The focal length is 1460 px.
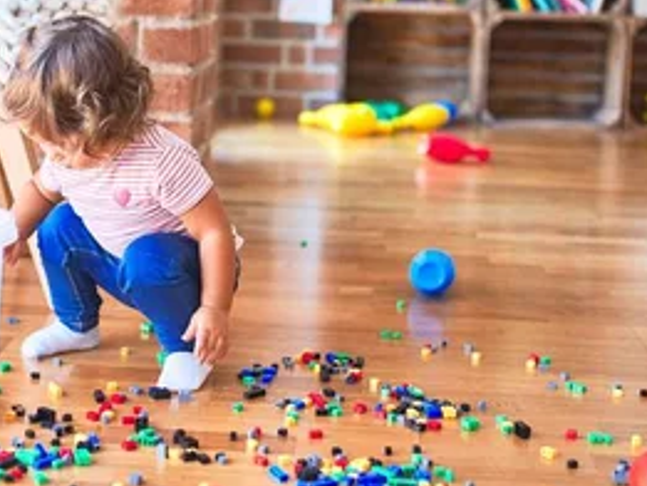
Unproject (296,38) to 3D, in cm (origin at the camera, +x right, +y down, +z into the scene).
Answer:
(-9, -70, 496)

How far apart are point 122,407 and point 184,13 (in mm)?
1098

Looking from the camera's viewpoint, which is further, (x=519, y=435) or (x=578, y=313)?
(x=578, y=313)

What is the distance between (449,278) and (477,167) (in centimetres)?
159

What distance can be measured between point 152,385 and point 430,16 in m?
3.57

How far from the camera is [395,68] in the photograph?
17.2 ft

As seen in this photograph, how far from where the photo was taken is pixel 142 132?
5.82 ft

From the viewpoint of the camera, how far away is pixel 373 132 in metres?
4.59

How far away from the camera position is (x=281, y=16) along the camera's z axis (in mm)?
4902

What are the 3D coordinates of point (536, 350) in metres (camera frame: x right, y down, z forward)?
(0.30, 0.15, 2.08)

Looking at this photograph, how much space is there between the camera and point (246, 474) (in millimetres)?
1531

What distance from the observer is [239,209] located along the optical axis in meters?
3.07

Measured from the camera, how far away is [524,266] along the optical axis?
2632mm

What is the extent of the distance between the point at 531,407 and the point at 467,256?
3.00 ft

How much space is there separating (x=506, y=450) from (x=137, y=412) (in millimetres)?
423

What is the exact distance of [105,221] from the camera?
1.86m

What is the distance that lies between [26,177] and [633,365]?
2.93ft

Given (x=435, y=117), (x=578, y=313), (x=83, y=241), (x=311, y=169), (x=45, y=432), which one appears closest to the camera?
(x=45, y=432)

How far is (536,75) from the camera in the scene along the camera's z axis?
5.27 m

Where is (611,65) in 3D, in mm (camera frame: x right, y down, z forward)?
(988, -612, 5081)

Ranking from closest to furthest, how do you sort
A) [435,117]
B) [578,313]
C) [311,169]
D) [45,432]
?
[45,432] → [578,313] → [311,169] → [435,117]

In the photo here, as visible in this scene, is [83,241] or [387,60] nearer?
[83,241]

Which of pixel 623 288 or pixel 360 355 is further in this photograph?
pixel 623 288
